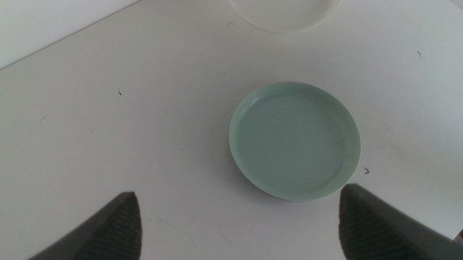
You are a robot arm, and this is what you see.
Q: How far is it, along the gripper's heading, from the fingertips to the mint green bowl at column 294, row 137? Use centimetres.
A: Counting only the direction the gripper points, the mint green bowl at column 294, row 137 is ahead of the jaw tips by 35.2 centimetres.
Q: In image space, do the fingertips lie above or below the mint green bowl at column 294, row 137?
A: In the photo, the fingertips are below the mint green bowl at column 294, row 137.
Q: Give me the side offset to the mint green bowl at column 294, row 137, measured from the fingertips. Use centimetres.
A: With respect to the gripper tips, the lateral displacement of the mint green bowl at column 294, row 137 is 9.1 centimetres to the right.
